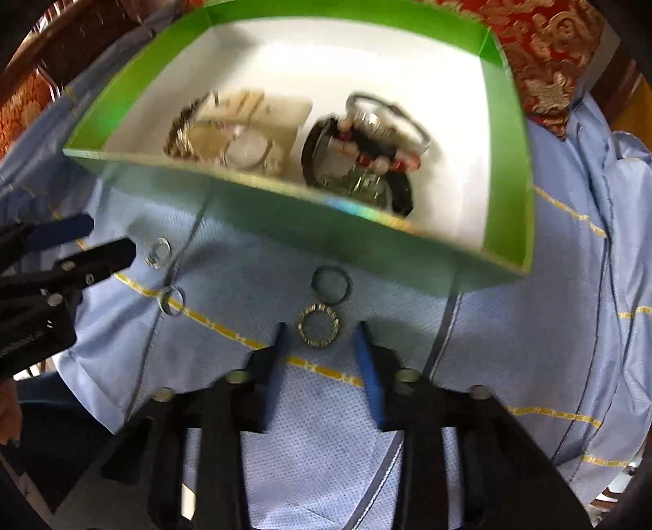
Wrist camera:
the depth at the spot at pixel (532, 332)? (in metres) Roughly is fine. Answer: It's roughly 0.12 metres from the lens.
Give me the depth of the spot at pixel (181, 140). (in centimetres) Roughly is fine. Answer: The spot at pixel (181, 140) sits about 16 centimetres away.
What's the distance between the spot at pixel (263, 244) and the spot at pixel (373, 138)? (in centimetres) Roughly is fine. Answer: ~9 centimetres
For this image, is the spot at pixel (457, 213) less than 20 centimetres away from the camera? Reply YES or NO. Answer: YES.
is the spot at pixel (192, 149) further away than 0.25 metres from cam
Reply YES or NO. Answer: NO.
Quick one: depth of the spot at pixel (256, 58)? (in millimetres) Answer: Depth: 185 millimetres.
